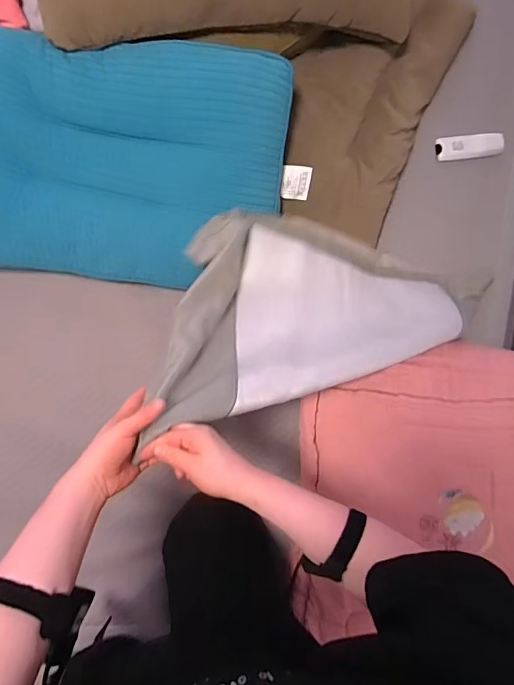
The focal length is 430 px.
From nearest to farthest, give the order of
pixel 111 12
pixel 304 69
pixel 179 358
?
1. pixel 179 358
2. pixel 111 12
3. pixel 304 69

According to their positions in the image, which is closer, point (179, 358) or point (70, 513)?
point (70, 513)

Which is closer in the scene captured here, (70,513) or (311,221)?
(70,513)

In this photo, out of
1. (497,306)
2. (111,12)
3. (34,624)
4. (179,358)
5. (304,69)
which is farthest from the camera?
(497,306)

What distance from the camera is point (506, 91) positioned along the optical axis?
3.342 ft

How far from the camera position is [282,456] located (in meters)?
0.887

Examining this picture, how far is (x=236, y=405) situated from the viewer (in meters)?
0.572

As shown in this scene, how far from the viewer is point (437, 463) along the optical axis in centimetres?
71.9

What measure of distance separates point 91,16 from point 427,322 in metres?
0.781

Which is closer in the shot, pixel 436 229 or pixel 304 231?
pixel 304 231

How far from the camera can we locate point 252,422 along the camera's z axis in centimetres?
89.0

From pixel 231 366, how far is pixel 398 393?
0.307m

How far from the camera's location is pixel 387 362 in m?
0.774

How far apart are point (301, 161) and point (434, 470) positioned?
606 mm

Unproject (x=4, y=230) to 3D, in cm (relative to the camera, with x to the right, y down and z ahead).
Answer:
(-43.2, -19.1, 73.2)

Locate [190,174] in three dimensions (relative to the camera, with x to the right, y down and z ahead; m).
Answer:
(-0.120, -0.306, 0.777)

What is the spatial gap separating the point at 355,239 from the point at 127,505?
702mm

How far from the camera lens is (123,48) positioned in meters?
0.713

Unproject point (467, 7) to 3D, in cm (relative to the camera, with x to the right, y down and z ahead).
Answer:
(44.7, -71.3, 91.1)

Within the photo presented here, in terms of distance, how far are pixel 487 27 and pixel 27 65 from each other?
1.038m

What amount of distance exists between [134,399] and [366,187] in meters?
0.607

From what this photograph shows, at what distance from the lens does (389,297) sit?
2.759ft

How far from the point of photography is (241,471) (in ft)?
1.590
